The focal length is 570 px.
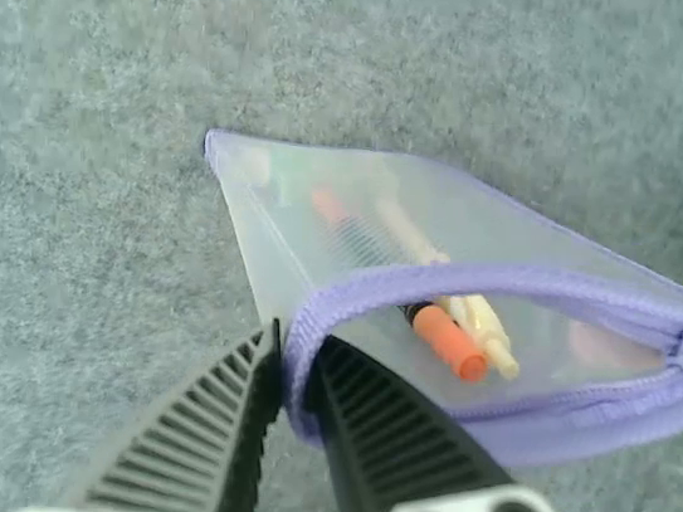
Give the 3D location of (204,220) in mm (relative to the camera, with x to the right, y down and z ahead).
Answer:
(-72, -19, 297)

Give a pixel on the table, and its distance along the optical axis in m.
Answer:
[53, 132], 0.284 m

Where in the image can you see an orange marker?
(443, 336)

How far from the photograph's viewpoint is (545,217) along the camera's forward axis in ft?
1.124

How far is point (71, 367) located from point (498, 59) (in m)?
0.295

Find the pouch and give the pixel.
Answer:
[455, 258]

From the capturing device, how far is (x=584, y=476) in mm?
332

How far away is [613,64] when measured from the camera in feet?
1.196

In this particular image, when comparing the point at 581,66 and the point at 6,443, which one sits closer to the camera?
the point at 6,443

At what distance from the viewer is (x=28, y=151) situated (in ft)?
0.921

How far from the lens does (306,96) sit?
12.46 inches

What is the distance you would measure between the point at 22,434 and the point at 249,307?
12.2 centimetres

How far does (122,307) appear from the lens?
284 millimetres

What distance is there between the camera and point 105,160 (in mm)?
289

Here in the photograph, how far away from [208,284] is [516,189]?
7.39 inches

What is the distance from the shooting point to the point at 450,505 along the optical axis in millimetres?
75

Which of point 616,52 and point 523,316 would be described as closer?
point 523,316

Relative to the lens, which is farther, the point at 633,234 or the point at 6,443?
the point at 633,234

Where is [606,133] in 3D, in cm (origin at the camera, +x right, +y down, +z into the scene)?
(16.5, -7.6, 35.8)
